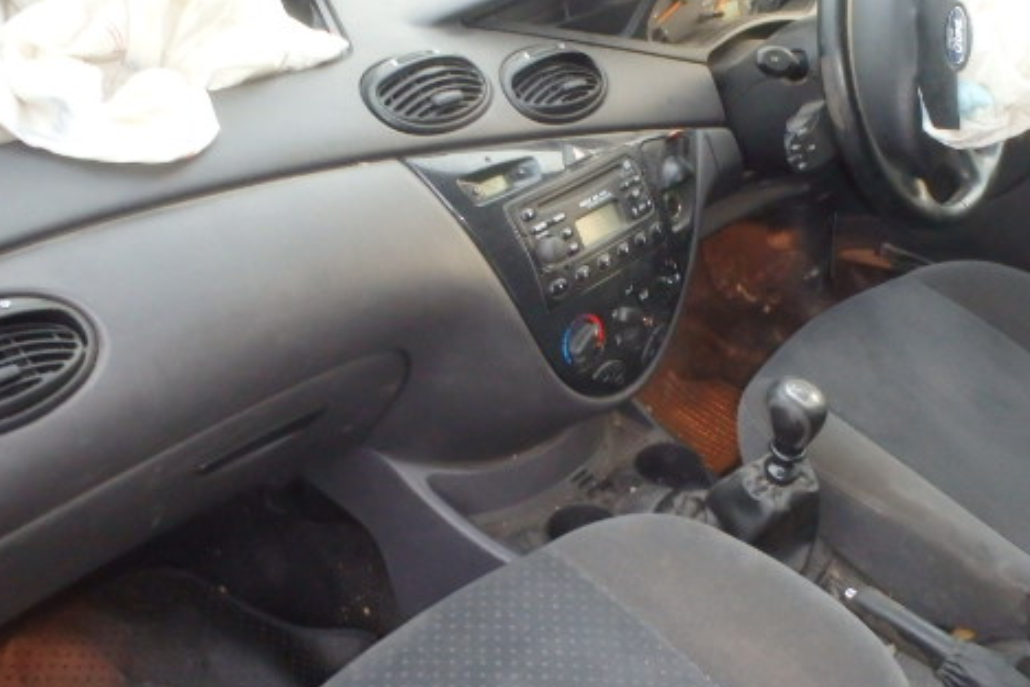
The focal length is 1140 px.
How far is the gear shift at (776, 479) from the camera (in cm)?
113.3
